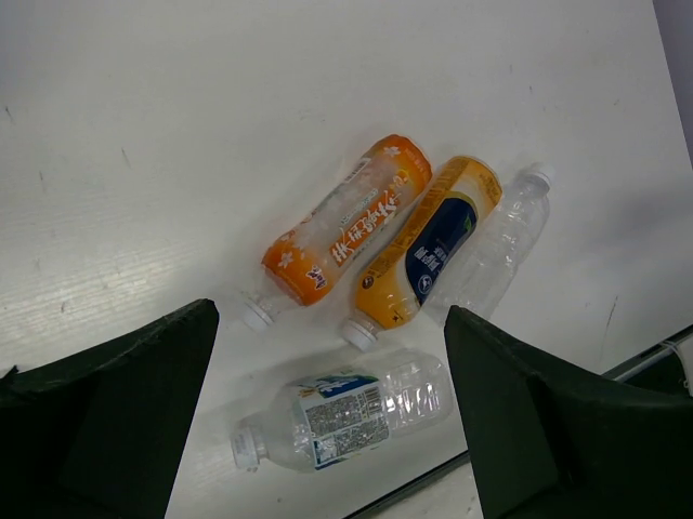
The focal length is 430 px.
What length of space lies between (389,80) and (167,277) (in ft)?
0.964

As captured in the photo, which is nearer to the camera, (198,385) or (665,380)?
(198,385)

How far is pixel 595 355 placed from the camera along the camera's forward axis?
20.95 inches

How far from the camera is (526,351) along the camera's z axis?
0.098 metres

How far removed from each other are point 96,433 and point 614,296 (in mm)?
612

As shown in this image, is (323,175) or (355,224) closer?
(355,224)

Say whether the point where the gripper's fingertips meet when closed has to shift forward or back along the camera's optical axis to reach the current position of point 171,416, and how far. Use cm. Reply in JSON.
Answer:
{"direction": "back", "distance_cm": 3.5}

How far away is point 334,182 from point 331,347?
16.1 centimetres

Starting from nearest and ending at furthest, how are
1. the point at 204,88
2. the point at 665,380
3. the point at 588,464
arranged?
the point at 588,464, the point at 204,88, the point at 665,380

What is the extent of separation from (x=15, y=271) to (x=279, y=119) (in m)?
0.251

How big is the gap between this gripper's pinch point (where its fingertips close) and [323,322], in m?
0.263

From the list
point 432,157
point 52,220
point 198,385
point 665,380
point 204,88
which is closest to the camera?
point 198,385

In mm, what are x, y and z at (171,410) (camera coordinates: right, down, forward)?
(-48, 40, 115)

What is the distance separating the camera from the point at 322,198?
412 mm

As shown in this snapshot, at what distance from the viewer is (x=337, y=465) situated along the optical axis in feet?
1.343

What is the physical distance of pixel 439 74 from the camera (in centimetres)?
46.3

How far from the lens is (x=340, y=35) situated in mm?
424

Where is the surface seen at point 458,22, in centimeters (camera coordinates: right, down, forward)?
(12.6, -27.2, 47.4)

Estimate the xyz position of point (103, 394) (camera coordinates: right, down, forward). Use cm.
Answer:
(-4.8, 2.6, 8.2)

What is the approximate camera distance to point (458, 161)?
0.412 metres

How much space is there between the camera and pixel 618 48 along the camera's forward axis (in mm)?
564

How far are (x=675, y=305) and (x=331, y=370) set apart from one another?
509 millimetres

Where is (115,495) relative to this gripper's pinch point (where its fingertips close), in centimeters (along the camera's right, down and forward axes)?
(-4.2, 3.2, -6.2)

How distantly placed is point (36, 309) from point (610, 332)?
2.039 feet

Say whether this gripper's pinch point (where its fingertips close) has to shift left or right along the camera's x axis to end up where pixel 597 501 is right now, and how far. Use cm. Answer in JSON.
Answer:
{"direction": "right", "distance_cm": 4.4}

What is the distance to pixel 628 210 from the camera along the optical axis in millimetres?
561

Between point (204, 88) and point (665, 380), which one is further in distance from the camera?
point (665, 380)
